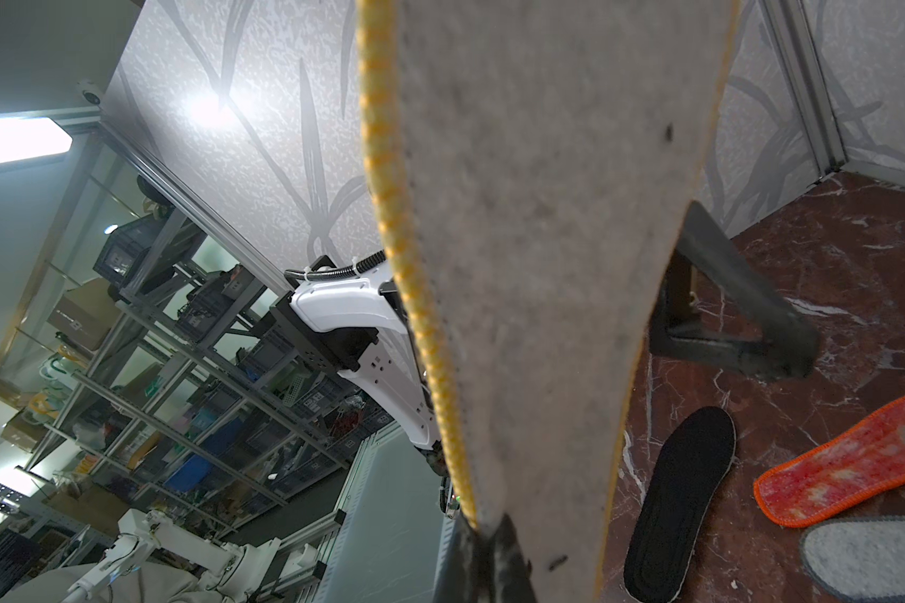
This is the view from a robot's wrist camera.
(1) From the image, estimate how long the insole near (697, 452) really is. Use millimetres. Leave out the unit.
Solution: 234
